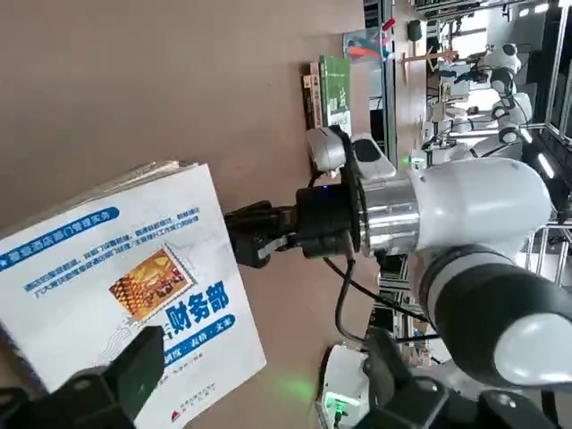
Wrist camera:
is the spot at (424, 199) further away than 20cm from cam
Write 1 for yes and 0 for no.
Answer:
1
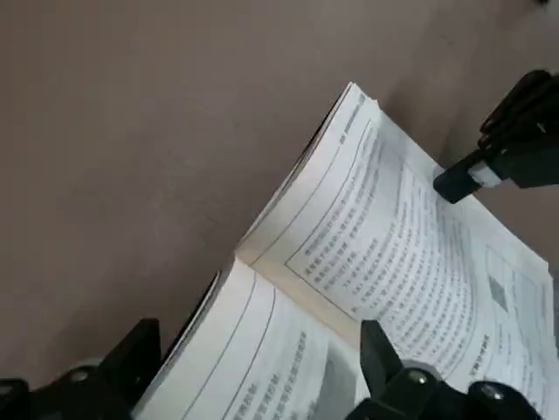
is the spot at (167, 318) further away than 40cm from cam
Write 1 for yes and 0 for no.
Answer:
0
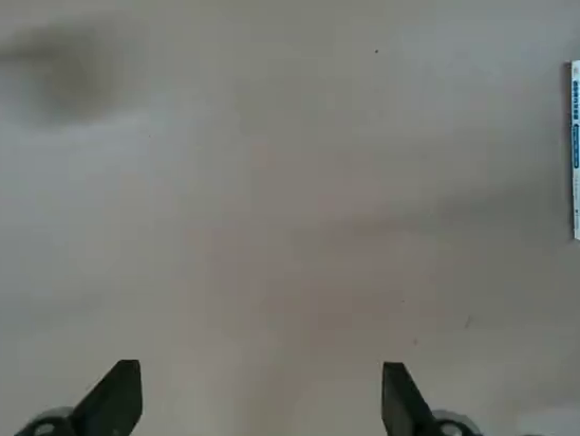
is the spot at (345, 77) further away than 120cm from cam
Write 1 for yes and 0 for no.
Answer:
0
